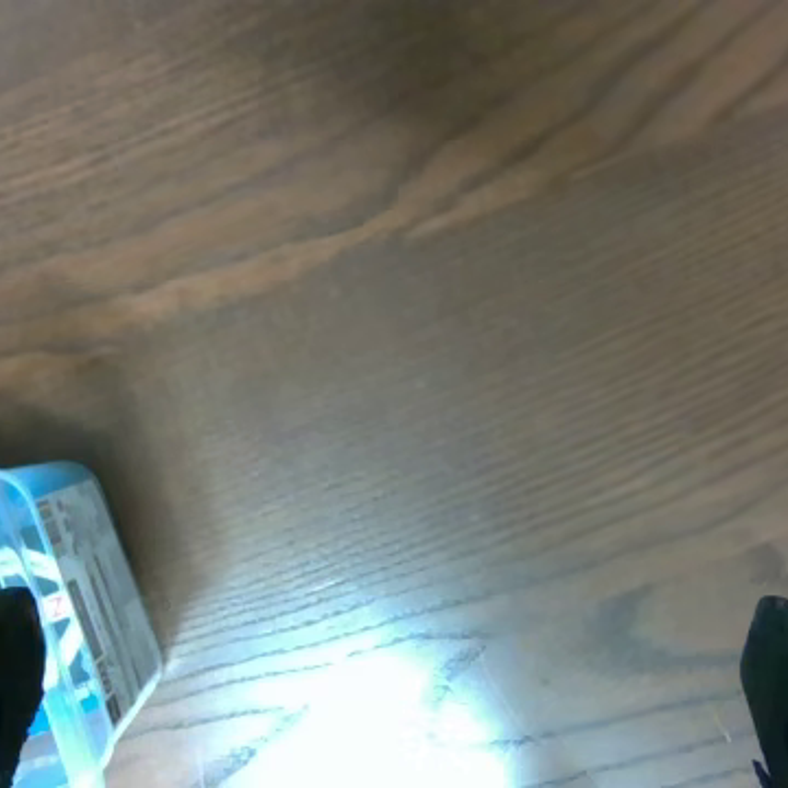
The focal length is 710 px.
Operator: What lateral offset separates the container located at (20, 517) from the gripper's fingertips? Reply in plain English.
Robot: To line the gripper up with the container located at (20, 517), it needs to move 13.3 cm left.
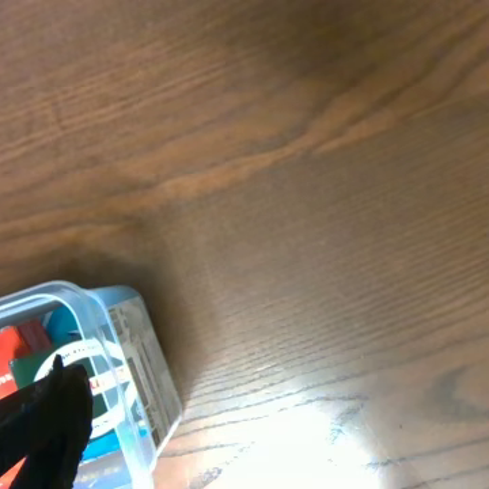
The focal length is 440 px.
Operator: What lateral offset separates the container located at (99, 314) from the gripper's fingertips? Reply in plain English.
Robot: To line the gripper up with the container located at (99, 314), it needs to move 12.2 cm left.
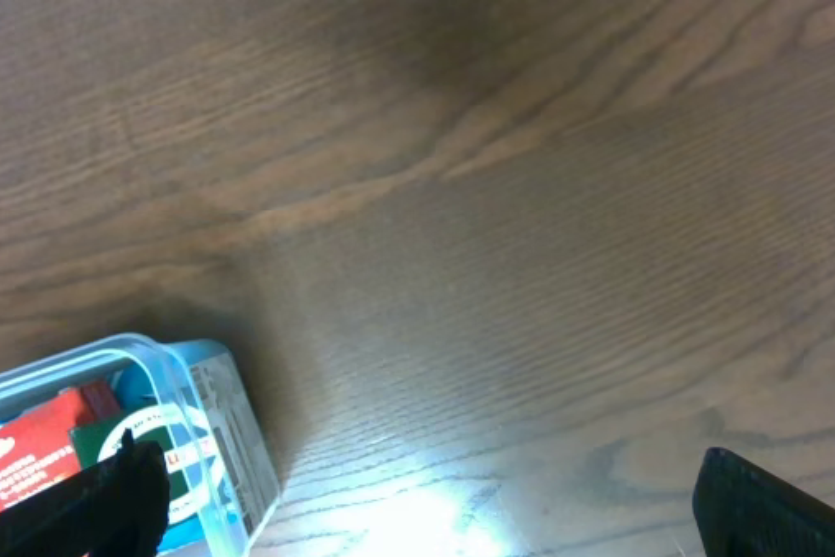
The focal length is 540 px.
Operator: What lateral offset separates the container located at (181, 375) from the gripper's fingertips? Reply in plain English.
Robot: To line the gripper up with the container located at (181, 375), it needs to move 11.8 cm left.
